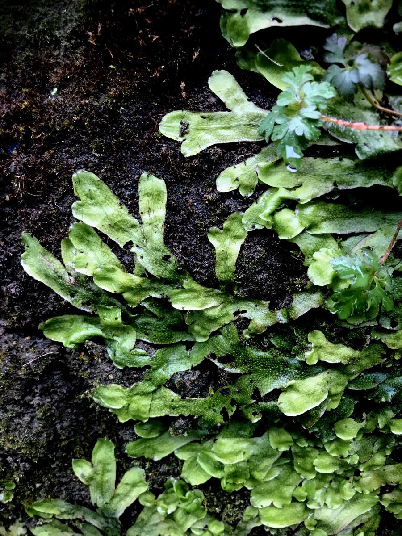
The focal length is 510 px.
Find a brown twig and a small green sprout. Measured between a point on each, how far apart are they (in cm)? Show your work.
Brown twig: at (38, 358), depth ≈ 21.0 cm
Small green sprout: at (297, 115), depth ≈ 17.3 cm
Gap in the image plane ≈ 13.5 cm
Depth gap = 21.0 - 17.3 = 3.7 cm
Straight-line distance = √(gap in the image plane² + depth gap²) = √(13.5² + 3.7²) = 14.0 cm
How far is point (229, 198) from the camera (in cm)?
19.7
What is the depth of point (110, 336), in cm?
20.4
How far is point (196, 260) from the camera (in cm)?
20.2
